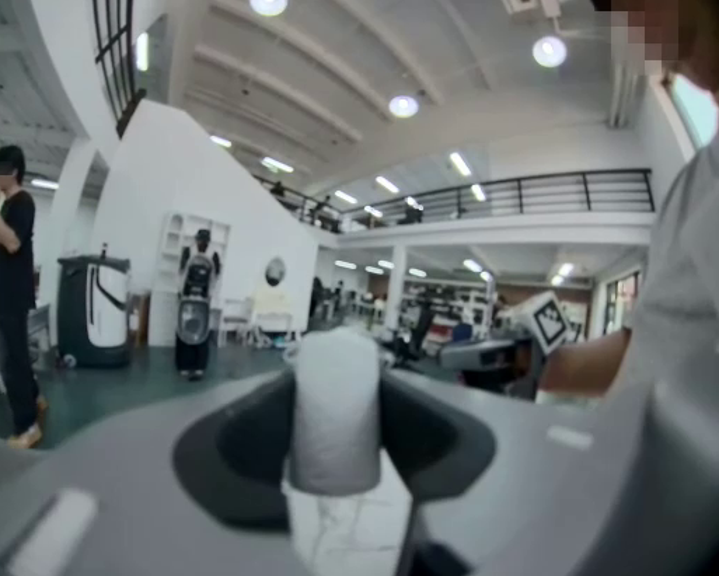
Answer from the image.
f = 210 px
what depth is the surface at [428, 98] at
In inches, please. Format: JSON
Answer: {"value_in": 164}
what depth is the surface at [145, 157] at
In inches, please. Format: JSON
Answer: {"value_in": 69}
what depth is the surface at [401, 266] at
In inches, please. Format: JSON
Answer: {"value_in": 188}
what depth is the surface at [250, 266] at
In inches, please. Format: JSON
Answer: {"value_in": 125}
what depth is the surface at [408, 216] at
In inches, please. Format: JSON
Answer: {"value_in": 198}
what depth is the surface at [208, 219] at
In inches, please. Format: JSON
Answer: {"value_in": 100}
